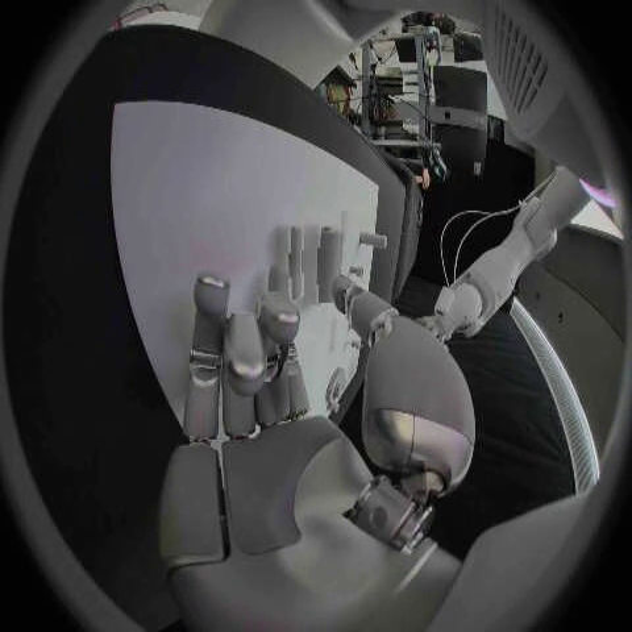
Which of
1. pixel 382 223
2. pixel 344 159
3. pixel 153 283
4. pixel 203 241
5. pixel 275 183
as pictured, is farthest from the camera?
pixel 382 223

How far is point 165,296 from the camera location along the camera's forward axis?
87mm

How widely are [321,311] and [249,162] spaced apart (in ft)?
0.548

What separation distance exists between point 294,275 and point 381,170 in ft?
1.061

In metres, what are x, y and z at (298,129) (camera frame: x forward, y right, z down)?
(0.134, -0.013, -0.143)

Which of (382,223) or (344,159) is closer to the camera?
(344,159)

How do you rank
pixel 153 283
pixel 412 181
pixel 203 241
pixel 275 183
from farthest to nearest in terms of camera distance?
pixel 412 181
pixel 275 183
pixel 203 241
pixel 153 283

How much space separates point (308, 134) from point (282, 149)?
0.141 feet

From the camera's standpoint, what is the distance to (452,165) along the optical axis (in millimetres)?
748

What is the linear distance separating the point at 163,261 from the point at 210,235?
0.034 meters

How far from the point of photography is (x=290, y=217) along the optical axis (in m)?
0.156

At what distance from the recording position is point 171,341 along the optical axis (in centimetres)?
9.6

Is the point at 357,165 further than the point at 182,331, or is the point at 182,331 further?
the point at 357,165

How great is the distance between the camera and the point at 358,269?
0.248 meters

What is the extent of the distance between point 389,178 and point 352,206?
0.249 meters

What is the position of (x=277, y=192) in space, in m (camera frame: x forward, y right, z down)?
(0.137, -0.029, -0.084)

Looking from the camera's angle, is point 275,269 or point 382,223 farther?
point 382,223

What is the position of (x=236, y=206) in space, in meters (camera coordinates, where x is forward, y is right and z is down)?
(0.112, -0.054, -0.063)

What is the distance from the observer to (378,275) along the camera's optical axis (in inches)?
17.99

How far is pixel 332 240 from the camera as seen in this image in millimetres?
157

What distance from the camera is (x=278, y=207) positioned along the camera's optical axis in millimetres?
142

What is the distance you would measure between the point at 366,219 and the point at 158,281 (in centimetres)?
31.3

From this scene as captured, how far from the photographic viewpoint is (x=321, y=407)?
1.047 ft
